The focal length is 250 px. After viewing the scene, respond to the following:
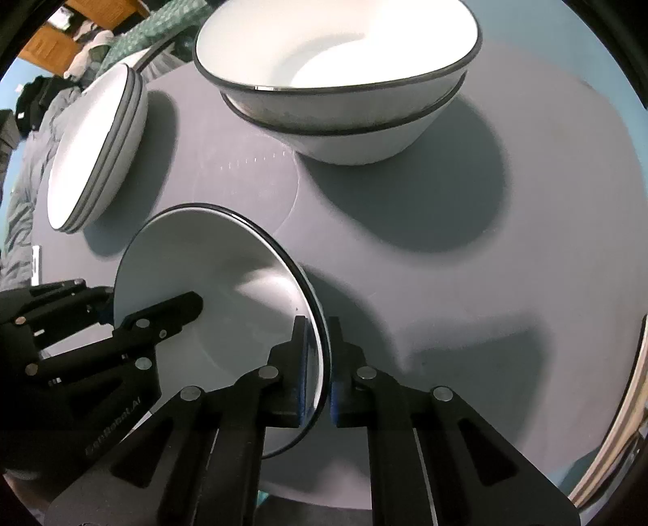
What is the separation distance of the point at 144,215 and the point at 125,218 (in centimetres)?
3.2

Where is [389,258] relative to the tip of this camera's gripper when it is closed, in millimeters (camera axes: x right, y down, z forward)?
(41, -39, 6)

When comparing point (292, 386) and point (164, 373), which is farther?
point (164, 373)

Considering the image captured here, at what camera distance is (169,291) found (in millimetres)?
123

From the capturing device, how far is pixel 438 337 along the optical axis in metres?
0.13

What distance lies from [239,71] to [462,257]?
0.524ft

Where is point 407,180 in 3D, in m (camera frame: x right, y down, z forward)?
(0.054, -0.048, 0.133)

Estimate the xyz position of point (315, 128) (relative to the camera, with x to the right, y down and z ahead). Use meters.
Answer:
(0.001, -0.047, 0.079)

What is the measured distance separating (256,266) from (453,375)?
0.13m

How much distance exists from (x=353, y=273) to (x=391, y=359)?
0.06m

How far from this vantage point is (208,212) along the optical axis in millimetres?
95

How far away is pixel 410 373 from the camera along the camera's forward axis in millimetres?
131

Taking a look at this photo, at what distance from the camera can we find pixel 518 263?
11.7 cm

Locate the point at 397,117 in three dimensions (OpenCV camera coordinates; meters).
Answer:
(0.029, -0.050, 0.073)

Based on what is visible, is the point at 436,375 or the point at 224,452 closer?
the point at 224,452

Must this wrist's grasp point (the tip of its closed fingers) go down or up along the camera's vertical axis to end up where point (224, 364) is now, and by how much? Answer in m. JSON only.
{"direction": "down", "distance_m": 0.025}

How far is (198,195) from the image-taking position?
163 millimetres

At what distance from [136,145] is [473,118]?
252 millimetres

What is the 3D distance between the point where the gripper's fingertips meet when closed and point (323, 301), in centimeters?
2.0

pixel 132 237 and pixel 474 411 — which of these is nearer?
pixel 474 411

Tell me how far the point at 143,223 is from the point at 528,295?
0.963ft

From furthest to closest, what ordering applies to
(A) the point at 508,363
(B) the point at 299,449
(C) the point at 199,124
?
(C) the point at 199,124
(B) the point at 299,449
(A) the point at 508,363

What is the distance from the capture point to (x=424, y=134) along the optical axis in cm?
13.0

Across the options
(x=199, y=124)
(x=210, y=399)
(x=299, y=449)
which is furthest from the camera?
(x=199, y=124)

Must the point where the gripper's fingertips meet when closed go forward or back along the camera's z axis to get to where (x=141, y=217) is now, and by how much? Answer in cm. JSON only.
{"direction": "forward", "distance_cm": 4.7}

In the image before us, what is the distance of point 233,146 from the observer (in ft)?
0.52

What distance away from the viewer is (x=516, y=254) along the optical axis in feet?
0.39
